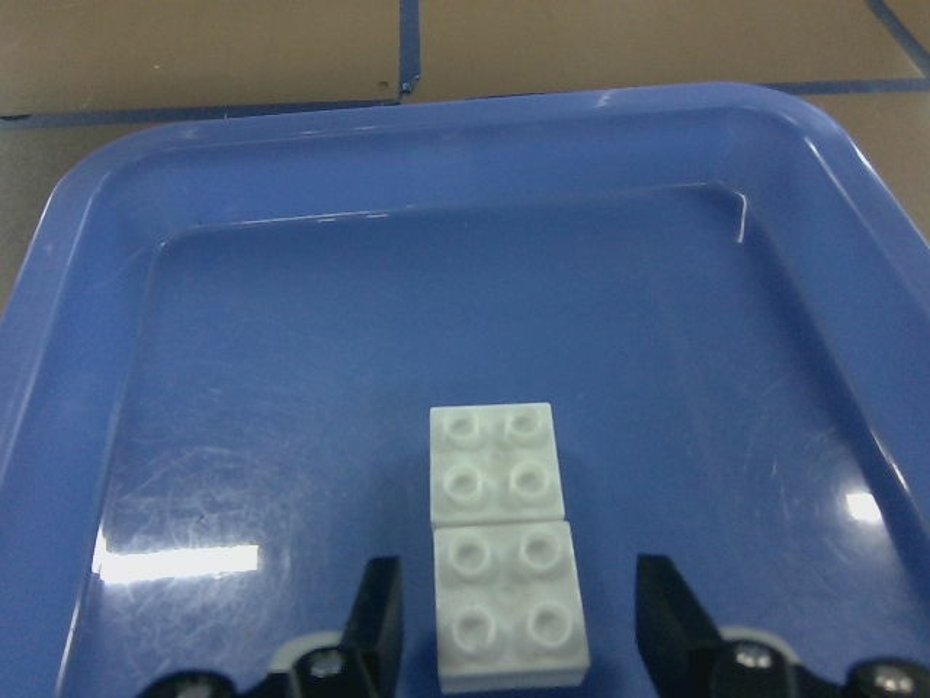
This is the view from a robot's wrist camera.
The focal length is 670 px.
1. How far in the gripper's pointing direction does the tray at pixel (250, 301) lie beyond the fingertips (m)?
About 0.073 m, forward only.
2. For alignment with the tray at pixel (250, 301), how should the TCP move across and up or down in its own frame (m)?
The gripper should go 0.086 m to the left and 0.068 m up.
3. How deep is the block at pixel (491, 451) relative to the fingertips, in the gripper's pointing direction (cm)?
Approx. 1.1 cm.
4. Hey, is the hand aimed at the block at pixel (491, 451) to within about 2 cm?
no
